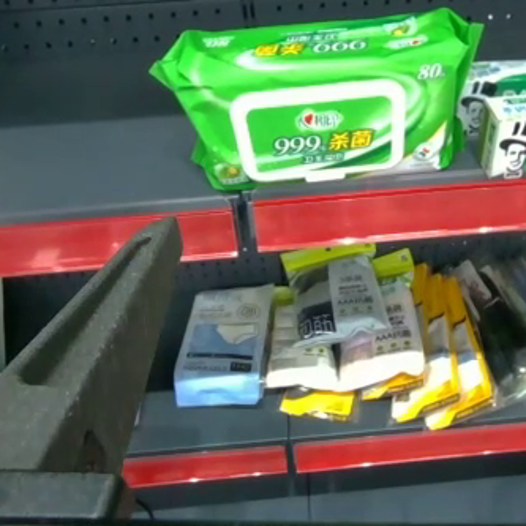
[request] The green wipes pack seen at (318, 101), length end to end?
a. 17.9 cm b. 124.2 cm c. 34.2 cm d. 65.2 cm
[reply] a
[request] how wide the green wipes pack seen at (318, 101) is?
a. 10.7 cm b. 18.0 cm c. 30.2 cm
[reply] a
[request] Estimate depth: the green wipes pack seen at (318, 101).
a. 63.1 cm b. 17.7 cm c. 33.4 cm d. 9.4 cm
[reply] c
